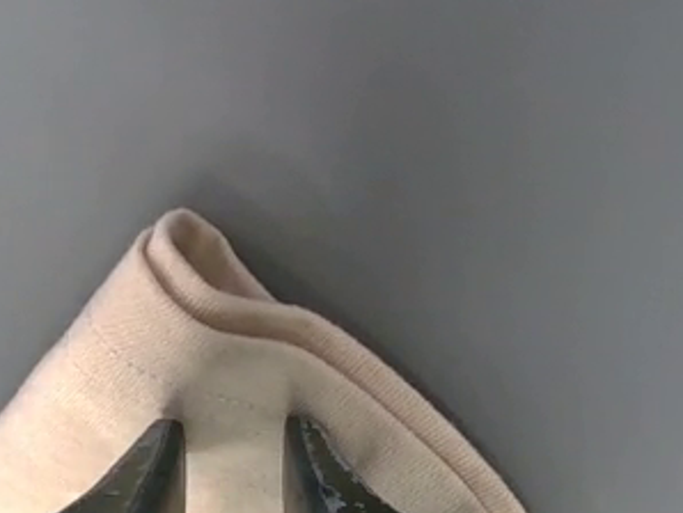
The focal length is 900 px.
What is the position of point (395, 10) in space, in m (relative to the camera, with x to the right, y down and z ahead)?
(0.007, -0.035, 0.133)

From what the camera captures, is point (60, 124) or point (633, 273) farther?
point (60, 124)

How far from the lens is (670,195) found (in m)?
0.127

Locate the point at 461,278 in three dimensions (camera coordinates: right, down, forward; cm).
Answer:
(1.8, 0.3, 13.7)

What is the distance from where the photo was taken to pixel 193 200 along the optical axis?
0.147 m

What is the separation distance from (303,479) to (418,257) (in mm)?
38

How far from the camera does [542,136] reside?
0.428 feet

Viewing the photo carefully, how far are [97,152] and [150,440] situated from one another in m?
0.051

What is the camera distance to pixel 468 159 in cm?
13.4

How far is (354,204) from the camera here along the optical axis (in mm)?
140

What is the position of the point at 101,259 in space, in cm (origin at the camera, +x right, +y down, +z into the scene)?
(-4.2, 0.1, 15.4)

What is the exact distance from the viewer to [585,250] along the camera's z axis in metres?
0.132

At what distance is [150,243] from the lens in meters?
0.141

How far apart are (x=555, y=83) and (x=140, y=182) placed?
6.7cm

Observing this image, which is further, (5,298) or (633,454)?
(5,298)

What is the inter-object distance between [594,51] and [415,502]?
0.072 meters

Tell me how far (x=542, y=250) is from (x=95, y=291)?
7.6 centimetres

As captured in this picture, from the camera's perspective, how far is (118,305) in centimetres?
14.1

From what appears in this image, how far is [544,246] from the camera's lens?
0.133 metres

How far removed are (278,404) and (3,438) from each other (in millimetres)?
52
